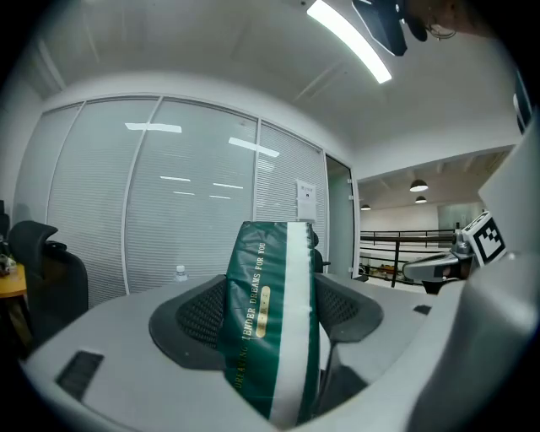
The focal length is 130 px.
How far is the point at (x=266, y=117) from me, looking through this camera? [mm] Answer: ~1353 mm
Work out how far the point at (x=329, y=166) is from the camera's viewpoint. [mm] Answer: ~2043 mm
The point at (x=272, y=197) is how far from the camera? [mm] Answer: ~1291 mm
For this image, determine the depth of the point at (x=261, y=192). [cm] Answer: ~123.9 cm
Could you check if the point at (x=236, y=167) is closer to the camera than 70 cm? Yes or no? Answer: no
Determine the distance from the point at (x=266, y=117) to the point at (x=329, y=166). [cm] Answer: ~135.1 cm
